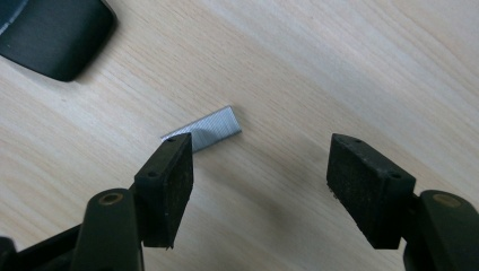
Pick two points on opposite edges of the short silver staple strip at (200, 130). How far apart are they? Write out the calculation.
Physical size ≈ 1.3 cm
Edge pixels: (195, 120), (207, 146)
Size in the image = sqrt((207 - 195)^2 + (146 - 120)^2) = 29 px
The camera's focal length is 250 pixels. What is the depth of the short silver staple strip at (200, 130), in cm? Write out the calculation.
Distance = focal length * physical size / size in the image = 250 * 1.3 / 29 = 11.2 cm
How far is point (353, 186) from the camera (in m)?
0.08
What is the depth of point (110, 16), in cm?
10.5
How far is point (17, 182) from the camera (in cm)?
12.4
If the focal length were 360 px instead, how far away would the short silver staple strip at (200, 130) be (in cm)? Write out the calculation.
Distance = focal length * physical size / size in the image = 360 * 1.3 / 29 = 16.1 cm
